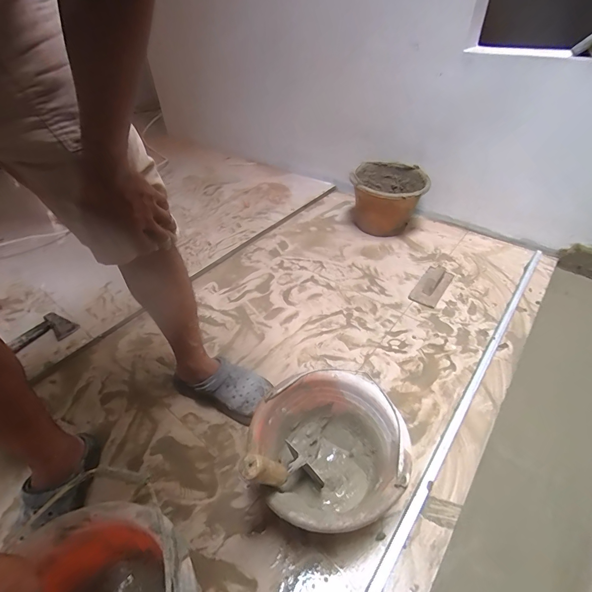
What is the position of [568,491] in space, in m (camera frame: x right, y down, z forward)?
(0.537, 0.386, 0.671)

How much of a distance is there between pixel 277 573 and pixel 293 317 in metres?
0.566

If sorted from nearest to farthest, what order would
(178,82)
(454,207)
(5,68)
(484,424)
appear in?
(5,68)
(484,424)
(454,207)
(178,82)

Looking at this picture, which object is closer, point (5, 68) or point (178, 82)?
point (5, 68)

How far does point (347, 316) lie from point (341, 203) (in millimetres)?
595

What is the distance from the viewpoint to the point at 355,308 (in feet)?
3.247

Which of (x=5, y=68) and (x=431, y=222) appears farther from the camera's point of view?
(x=431, y=222)

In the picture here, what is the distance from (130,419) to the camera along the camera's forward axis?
0.750 meters

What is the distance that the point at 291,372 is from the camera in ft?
2.757

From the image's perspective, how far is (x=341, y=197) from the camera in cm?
146.9

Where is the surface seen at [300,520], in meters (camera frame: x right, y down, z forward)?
(0.007, 0.309, 0.467)

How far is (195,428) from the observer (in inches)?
28.83

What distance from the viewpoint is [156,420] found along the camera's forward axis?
2.449 ft

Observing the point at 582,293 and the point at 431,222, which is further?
the point at 431,222

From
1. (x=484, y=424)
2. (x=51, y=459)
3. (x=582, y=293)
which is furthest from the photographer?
(x=582, y=293)

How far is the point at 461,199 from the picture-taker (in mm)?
1255

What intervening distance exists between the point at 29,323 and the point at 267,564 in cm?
89.9

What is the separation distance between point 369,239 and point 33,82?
1.029 m

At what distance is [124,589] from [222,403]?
322 mm

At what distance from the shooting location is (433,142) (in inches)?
48.17

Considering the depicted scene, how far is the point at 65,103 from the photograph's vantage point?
0.407 meters

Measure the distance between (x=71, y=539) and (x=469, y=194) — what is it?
141.6 cm

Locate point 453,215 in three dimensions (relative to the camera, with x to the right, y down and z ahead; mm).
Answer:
(606, -311, 1313)
